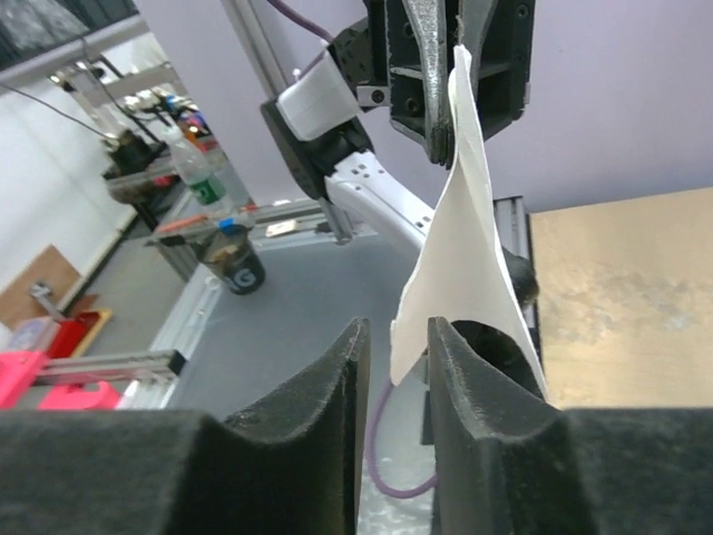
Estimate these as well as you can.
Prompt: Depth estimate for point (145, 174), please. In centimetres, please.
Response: Around 147cm.

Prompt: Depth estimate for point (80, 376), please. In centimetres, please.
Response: Around 79cm.

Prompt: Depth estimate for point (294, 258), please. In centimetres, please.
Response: Around 84cm.

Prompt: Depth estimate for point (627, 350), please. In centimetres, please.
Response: Around 50cm.

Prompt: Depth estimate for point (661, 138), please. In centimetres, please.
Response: Around 63cm.

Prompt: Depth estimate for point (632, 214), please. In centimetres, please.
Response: Around 64cm.

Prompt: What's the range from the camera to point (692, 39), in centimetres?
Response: Estimated at 54cm.

